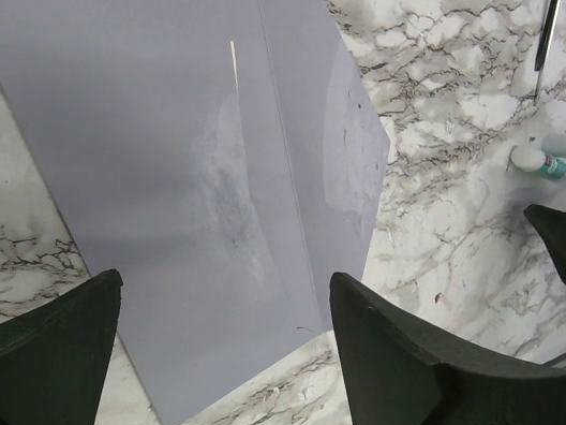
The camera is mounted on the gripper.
The Euclidean distance from the gripper fingertips to the grey-lilac paper envelope at (191, 105) is eight centimetres.
The Euclidean distance from the gripper fingertips to the teal label at (553, 169) is thirty-four centimetres.
